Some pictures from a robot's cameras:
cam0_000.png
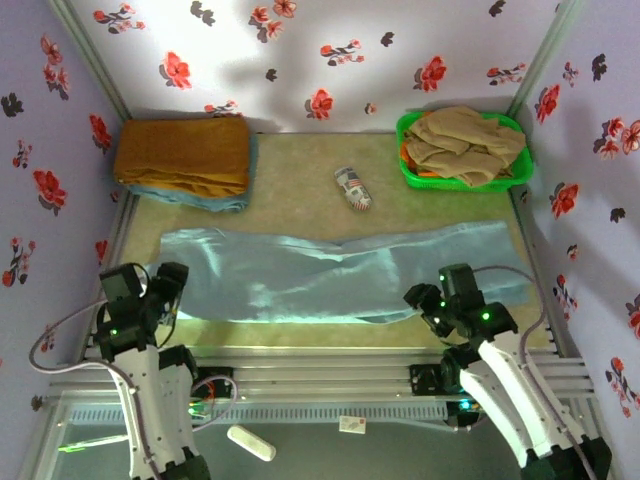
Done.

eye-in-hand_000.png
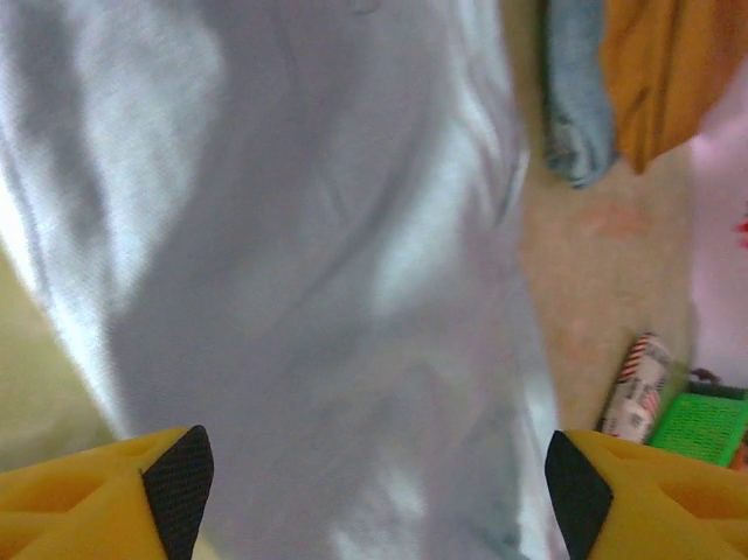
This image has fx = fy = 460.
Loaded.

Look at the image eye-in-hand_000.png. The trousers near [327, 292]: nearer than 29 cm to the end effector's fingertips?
Yep

